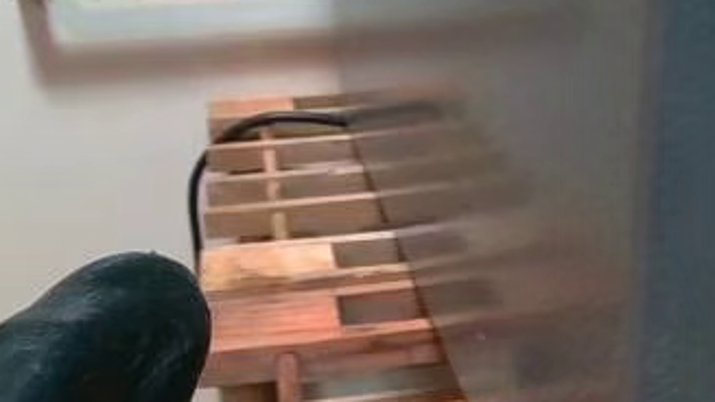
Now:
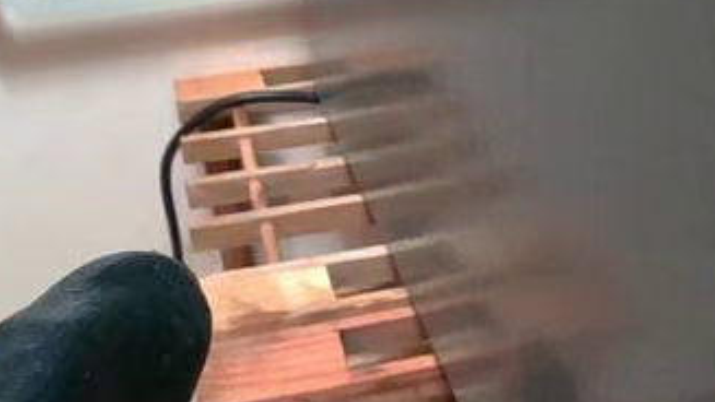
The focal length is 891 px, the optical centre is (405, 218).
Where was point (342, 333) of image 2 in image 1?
[339, 298]
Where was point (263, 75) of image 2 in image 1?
[294, 101]
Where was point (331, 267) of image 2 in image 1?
[336, 246]
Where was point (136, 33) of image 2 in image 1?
[177, 54]
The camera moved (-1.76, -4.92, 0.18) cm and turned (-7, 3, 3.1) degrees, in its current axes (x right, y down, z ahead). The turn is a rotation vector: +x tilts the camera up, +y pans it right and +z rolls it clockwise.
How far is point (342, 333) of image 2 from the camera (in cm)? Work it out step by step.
Same point in image 1: (339, 298)
Lens distortion: small
With the camera's turn undone = (339, 298) rotated by (7, -3, -3.1) degrees = (294, 194)
Disparity in y = 194 - 333 = -139 px
Pixels from centre = 194 - 218 = -24 px
Depth = (focal length * move down - pixels from centre * move ahead) / disparity = (891 * (-4.92) - (-24) * 0.18) / (-139) = (-4383.72 - (-4.32)) / (-139) = -4379.4 / (-139) = 31.5 cm
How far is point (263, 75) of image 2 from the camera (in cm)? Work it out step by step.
Same point in image 1: (294, 101)
Lens distortion: small
With the camera's turn undone = (294, 101) rotated by (7, -3, -3.1) degrees = (234, -6)
Disparity in y = -6 - 75 = -81 px
Pixels from centre = -6 - 218 = -224 px
Depth = (focal length * move down - pixels from centre * move ahead) / disparity = (891 * (-4.92) - (-224) * 0.18) / (-81) = (-4383.72 - (-40.32)) / (-81) = -4343.4 / (-81) = 53.6 cm
